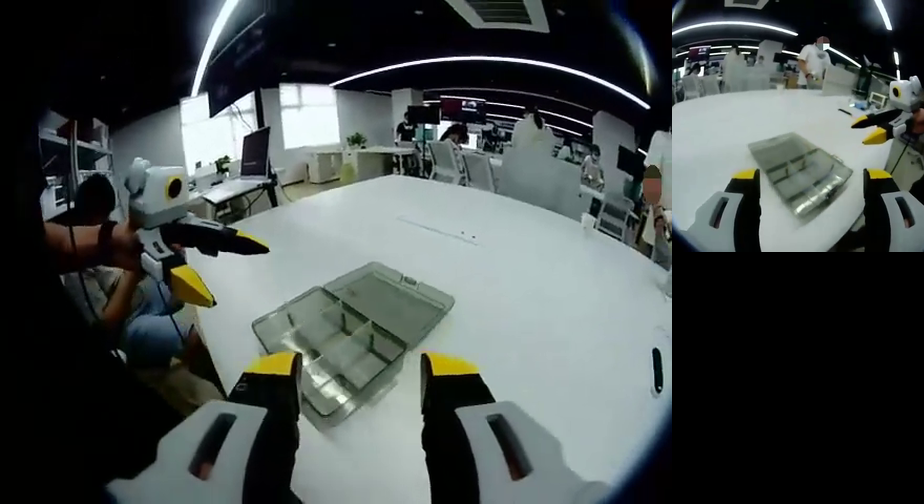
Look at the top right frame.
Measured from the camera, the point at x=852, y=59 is 12.4 ft away.
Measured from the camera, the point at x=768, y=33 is 11.1 ft away.
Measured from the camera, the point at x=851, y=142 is 1.4 ft away.
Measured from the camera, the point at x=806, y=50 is 4.2 ft away.
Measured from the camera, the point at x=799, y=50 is 13.0 ft away.
